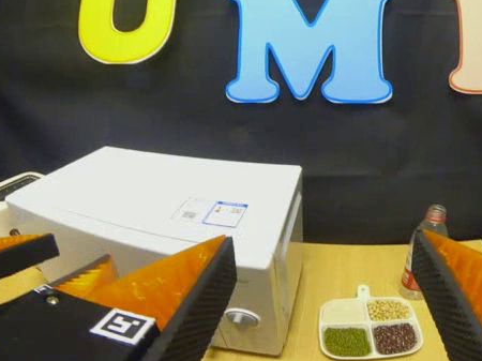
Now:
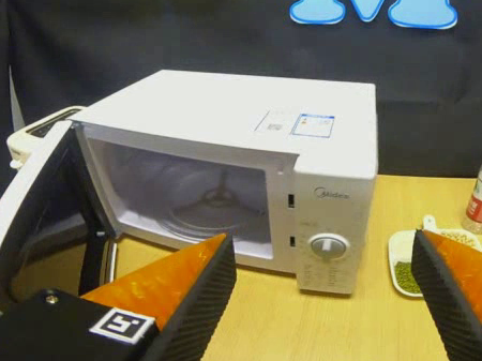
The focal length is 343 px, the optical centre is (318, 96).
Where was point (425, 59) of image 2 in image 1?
[361, 133]
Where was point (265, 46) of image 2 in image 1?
[203, 124]
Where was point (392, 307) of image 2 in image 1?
out of view
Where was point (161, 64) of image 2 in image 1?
[107, 139]
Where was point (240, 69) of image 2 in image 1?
[181, 143]
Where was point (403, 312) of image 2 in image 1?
out of view
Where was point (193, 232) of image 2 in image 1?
hidden
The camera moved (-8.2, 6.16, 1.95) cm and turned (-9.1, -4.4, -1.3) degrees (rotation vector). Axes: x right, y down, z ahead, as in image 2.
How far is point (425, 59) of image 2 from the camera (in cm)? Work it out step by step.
Same point in image 1: (361, 133)
Lens distortion: too large to triangulate
Estimated depth ≈ 67.3 cm
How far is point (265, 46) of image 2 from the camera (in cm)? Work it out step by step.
Same point in image 1: (203, 124)
Lens distortion: too large to triangulate
Estimated depth ≈ 70.6 cm
